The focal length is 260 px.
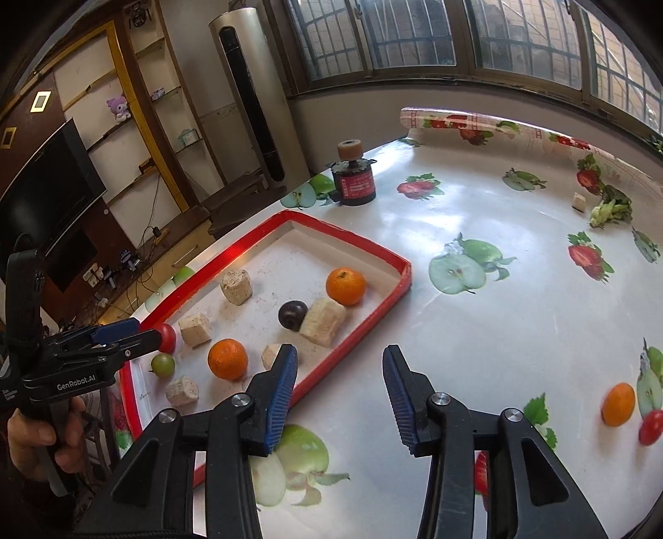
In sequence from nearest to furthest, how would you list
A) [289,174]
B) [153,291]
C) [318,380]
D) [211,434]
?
1. [211,434]
2. [318,380]
3. [153,291]
4. [289,174]

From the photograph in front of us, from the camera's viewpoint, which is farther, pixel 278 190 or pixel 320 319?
pixel 278 190

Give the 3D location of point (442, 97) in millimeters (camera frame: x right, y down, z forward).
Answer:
(533, -959, 959)

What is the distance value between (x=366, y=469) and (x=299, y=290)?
0.181 meters

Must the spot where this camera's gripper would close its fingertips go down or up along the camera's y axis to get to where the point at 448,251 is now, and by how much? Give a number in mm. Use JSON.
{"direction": "up", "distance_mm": 73}

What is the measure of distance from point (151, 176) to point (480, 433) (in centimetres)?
219.1

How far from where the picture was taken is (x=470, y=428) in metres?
0.061

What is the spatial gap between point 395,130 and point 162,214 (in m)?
1.823

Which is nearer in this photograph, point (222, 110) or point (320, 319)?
point (320, 319)

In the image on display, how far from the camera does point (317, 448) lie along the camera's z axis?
0.512 feet

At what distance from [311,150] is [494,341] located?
2175mm

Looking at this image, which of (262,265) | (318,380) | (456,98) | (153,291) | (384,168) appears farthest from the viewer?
(153,291)

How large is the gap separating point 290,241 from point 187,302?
15.6 cm

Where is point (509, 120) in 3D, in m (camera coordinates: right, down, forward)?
(0.310, -0.299, 0.309)

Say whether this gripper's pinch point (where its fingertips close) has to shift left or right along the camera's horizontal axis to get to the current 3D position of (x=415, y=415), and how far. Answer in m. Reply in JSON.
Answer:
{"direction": "right", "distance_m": 0.024}

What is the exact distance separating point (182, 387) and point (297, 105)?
7.044 ft

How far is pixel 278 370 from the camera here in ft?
0.316

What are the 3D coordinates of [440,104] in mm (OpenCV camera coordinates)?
(530, -938, 996)

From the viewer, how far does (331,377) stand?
0.636 feet

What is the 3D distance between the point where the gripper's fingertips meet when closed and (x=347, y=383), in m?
0.070

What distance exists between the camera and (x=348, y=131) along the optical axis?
5.138 feet

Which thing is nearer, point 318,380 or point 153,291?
point 318,380

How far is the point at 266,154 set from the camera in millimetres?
1697

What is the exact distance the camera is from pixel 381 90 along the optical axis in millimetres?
1163

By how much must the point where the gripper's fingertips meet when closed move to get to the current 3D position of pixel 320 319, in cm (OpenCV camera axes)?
(-1.5, -1.0, 7.2)

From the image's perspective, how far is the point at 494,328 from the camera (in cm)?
18.5

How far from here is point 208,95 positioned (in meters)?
1.417
